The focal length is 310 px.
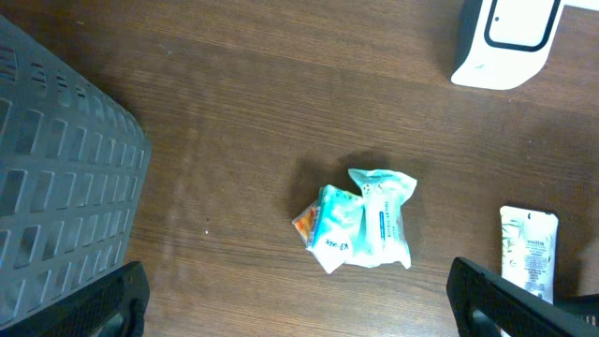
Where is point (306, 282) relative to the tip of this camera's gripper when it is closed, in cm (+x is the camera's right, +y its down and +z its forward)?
(0.9, 10.8, 28.6)

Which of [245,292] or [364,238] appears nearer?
[364,238]

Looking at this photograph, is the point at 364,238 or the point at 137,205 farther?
the point at 137,205

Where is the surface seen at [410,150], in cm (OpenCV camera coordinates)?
(14.5, -2.5, 39.8)

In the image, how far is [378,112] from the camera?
1.316ft

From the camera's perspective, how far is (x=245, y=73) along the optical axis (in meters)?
0.402

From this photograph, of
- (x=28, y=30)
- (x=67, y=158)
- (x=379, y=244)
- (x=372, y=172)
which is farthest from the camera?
(x=28, y=30)

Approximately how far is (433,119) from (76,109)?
15.27 inches

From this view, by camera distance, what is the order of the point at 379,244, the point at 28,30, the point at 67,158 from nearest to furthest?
the point at 67,158, the point at 379,244, the point at 28,30

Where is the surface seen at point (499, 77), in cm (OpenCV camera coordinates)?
(25.0, -11.5, 37.7)

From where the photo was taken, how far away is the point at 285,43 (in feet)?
1.334

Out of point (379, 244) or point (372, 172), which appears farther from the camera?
point (372, 172)

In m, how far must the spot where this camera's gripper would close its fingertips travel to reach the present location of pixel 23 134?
0.190

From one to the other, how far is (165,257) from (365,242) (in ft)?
0.812

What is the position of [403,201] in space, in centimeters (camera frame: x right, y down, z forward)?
(12.1, 3.8, 35.4)

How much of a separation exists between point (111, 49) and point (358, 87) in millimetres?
332

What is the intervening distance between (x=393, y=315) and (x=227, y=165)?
284mm

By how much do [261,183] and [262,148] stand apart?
0.147 ft

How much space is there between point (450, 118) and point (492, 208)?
0.425 ft

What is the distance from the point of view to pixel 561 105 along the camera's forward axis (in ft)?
1.335

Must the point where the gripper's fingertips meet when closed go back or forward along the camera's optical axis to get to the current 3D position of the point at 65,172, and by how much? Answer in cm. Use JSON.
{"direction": "forward", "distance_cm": 12.9}

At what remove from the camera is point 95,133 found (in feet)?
0.826

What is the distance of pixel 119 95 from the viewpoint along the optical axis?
0.395m

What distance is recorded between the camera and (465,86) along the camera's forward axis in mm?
407

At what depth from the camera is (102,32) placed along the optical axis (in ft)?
1.318

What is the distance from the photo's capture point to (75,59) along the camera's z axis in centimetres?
39.8

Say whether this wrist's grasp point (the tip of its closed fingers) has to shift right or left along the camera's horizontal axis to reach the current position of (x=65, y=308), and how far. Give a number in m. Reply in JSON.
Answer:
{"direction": "left", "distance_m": 0.051}
